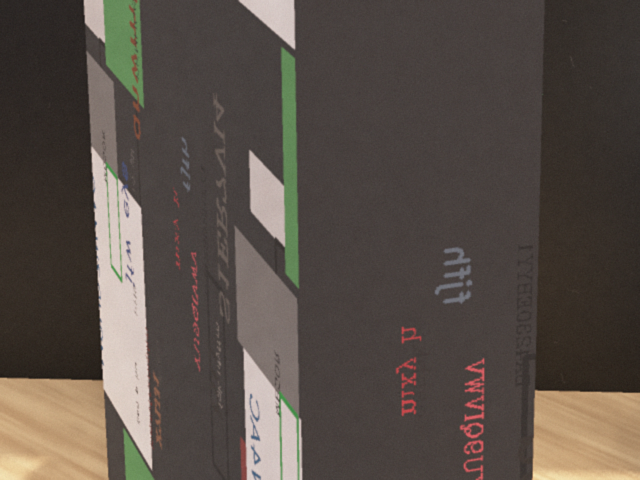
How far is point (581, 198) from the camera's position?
70.5 centimetres

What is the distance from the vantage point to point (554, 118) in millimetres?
696

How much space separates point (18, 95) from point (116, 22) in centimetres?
13.9

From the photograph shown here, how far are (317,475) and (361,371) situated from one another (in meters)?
0.024

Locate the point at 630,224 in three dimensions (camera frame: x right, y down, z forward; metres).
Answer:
(0.095, -0.005, 0.707)

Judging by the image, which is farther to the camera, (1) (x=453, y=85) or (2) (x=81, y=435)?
(2) (x=81, y=435)

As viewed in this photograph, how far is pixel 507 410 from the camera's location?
18.80 inches

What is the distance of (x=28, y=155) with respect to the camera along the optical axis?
714 mm

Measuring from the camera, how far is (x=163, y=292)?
1.849 feet

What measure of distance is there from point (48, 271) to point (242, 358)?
239 mm

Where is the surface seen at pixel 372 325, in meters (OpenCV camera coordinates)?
(0.010, 0.017, 0.460)

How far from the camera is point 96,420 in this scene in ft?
2.341

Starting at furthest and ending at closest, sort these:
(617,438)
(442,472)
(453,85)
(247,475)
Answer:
(617,438)
(247,475)
(442,472)
(453,85)

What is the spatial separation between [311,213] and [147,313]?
5.70 inches

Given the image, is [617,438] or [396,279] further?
[617,438]

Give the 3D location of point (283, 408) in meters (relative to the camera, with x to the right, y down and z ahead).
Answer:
(-0.007, 0.035, 0.474)

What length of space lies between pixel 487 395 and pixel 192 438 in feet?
0.341

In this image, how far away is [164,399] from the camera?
0.578 m

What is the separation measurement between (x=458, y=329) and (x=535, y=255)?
22 millimetres

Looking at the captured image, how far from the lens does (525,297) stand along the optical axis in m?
0.469

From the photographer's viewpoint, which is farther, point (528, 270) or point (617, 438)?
point (617, 438)

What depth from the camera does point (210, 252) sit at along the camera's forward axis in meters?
0.515

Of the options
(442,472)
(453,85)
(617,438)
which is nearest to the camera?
(453,85)
